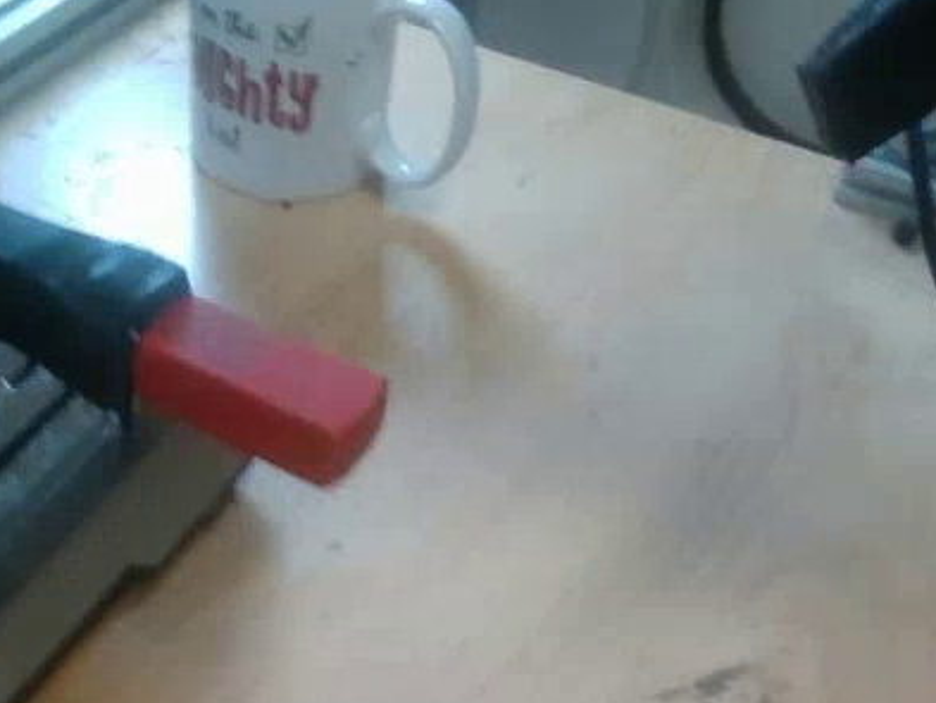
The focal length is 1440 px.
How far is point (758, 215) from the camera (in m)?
0.594
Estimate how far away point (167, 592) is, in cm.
43.1
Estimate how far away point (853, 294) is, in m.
0.562
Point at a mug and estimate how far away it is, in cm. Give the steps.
Pixel: (291, 22)
Edge pixels: (194, 75), (477, 75)
Size in the image = 477 − 194 = 283 px
Physical size ≈ 10.9 cm
Depth = focal length × physical size ÷ size in the image = 1440 × 10.9 ÷ 283 = 55.5 cm
